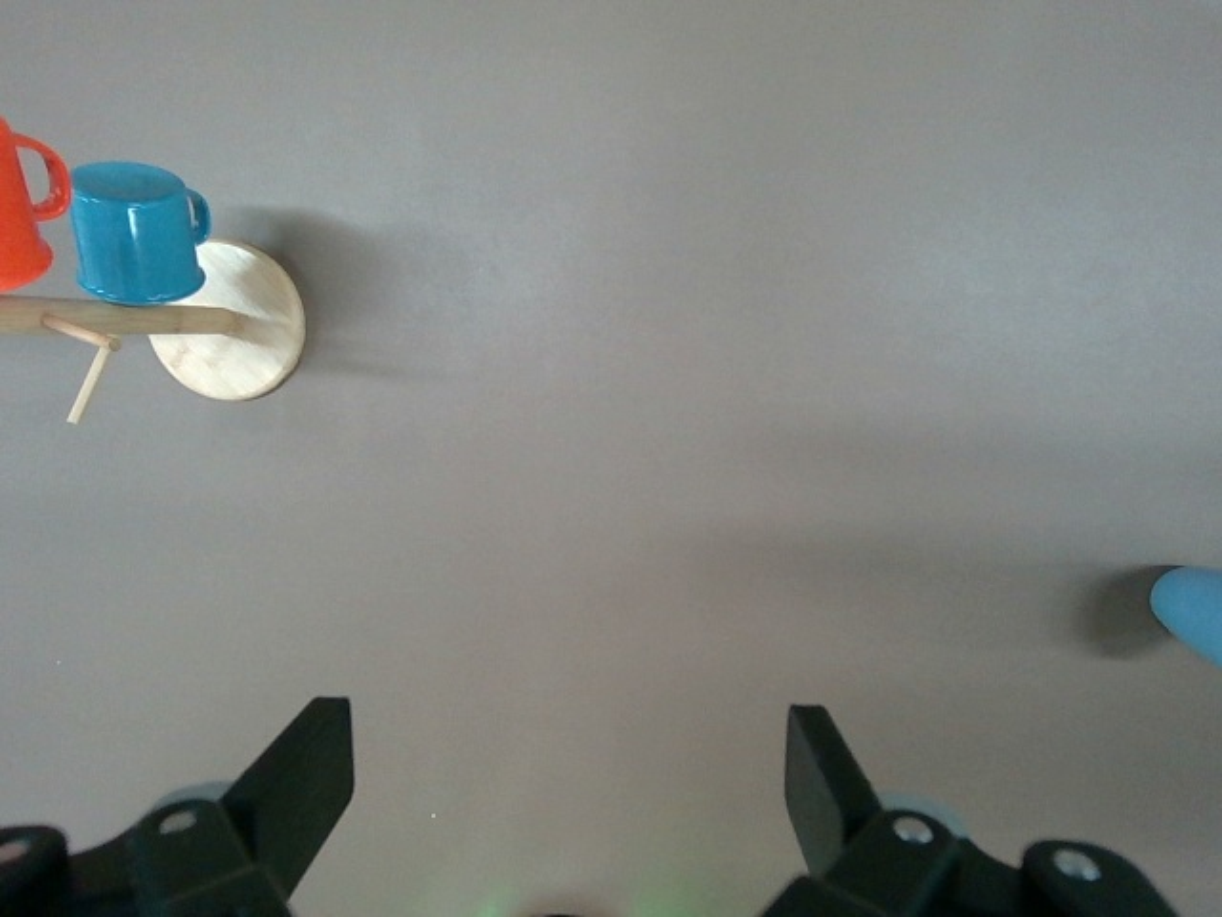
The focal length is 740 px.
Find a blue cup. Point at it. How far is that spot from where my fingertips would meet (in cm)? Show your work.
Where the fingertips would meet: pixel (570, 746), depth ~ 16.4 cm
Blue cup: pixel (142, 224), depth ~ 45.2 cm
Ahead = object depth - fingertip depth = 45.2 - 16.4 = 28.8 cm
Right of the fingertips ~ -28.3 cm
Down from the fingertips ~ -21.2 cm
Distance = sqrt(ahead**2 + right**2 + down**2) = sqrt(28.8**2 + (-28.3)**2 + (-21.2)**2) = 45.6 cm
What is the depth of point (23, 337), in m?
0.63
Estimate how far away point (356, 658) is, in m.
0.67
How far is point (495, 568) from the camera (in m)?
0.65
